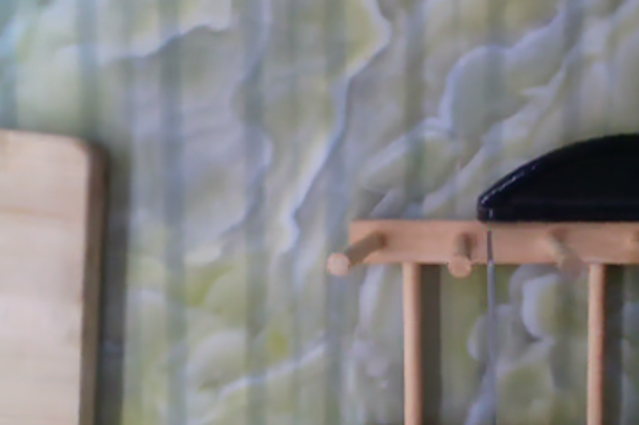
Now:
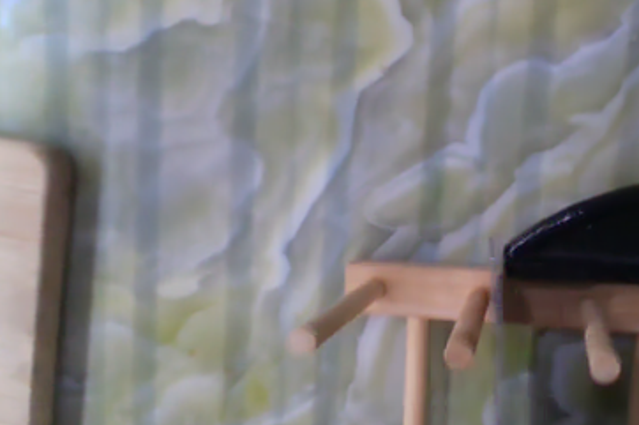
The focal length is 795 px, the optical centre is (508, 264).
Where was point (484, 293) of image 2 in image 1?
[465, 238]
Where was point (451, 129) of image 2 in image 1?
[426, 106]
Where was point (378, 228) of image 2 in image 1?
[371, 192]
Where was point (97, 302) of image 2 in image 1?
[132, 273]
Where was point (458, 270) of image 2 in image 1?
[442, 221]
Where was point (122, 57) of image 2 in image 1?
[145, 60]
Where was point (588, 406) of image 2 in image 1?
[554, 330]
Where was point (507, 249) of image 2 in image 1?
[481, 199]
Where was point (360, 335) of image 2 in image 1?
[362, 284]
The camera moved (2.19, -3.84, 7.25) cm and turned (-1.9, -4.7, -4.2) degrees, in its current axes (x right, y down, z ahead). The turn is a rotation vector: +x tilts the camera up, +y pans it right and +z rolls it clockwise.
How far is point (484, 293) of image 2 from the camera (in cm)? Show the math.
Same point in image 1: (465, 238)
Lens distortion: small
Without the rotation = (465, 238) rotated by (1.9, 4.7, 4.2) degrees = (533, 211)
Shift in y = 211 - 293 = -82 px
Pixels from centre = 211 - 264 = -53 px
Depth = (focal length · move down - pixels from centre · move ahead) / shift = (795 · (-3.84) - (-53) · 7.25) / (-82) = (-3052.8 - (-384.25)) / (-82) = -2668.55 / (-82) = 32.5 cm
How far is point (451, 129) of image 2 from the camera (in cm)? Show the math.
Same point in image 1: (426, 106)
Lens distortion: small
Without the rotation = (426, 106) rotated by (1.9, 4.7, 4.2) degrees = (504, 76)
Shift in x = 504 - 451 = 53 px
Pixels from centre = 504 - 508 = -4 px
Depth = (focal length · move right - pixels from centre · move ahead) / shift = (795 · 2.19 - (-4) · 7.25) / 53 = (1741.05 - (-29)) / 53 = 1770.05 / 53 = 33.4 cm
